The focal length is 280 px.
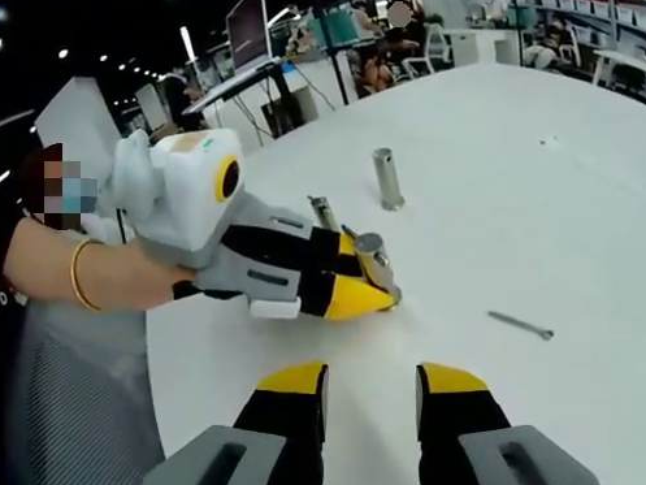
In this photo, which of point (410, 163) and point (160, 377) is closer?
point (160, 377)

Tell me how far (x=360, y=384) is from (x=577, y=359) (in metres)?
0.155

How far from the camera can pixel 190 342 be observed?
0.811ft

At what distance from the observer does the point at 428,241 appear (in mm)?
237

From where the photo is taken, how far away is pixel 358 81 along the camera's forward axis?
6.488 ft

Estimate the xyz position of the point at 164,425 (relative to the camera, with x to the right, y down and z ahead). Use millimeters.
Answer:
(-155, 167, 182)

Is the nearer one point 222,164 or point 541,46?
point 222,164

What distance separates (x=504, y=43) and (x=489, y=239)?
12.944 feet

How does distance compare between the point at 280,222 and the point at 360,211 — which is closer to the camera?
the point at 280,222

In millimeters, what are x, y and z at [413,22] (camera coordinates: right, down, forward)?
(709, -1912, 1722)

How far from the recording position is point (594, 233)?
0.538 feet

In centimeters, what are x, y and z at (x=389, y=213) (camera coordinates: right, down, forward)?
(6.9, -3.0, 28.2)

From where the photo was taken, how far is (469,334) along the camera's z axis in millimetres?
163

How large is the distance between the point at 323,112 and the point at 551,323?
2.207 meters

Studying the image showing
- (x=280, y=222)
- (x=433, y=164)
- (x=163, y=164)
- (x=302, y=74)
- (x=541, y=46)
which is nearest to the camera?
(x=163, y=164)

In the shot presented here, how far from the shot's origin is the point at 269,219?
0.656 feet

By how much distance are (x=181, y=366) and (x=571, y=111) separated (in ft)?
2.429

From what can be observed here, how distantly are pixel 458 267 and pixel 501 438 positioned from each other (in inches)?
7.14

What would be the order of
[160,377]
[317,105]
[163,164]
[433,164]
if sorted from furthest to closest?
[317,105] > [433,164] > [160,377] > [163,164]

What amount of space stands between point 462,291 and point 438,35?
371.0cm

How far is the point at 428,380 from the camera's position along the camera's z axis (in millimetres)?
82

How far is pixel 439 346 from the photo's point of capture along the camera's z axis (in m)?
0.167

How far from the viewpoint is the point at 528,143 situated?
293 millimetres
